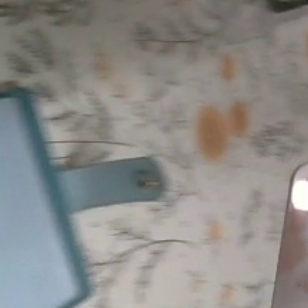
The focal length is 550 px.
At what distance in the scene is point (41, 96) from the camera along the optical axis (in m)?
0.268

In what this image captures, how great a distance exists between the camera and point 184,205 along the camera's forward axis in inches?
13.70

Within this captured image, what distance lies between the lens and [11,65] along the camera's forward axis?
0.256 meters

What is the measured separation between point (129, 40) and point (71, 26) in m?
0.043

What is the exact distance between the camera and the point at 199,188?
36.4 cm

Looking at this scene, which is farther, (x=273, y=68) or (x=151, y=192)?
(x=273, y=68)

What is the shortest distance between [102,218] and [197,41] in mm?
145

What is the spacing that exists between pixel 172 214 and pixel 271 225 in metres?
0.133

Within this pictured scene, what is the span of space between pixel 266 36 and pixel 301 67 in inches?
2.81

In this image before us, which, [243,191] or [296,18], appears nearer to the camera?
[243,191]

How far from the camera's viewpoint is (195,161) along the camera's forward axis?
1.186 ft

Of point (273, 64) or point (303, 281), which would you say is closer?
point (303, 281)

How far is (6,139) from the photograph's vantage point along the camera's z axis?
0.787 feet

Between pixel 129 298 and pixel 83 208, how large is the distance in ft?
0.207

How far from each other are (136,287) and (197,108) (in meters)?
0.126

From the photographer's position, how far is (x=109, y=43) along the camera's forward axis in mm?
306

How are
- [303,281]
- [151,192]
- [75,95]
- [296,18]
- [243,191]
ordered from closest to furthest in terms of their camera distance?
[303,281] < [75,95] < [151,192] < [243,191] < [296,18]

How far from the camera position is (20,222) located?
242 millimetres

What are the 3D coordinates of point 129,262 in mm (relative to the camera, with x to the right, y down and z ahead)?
(-13, 60, 306)

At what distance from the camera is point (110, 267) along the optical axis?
0.295 metres

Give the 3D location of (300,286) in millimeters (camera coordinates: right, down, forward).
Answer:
(27, 25, 99)

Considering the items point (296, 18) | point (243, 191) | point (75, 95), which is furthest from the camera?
point (296, 18)

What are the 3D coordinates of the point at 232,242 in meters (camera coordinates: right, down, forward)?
(0.057, 0.064, 0.392)
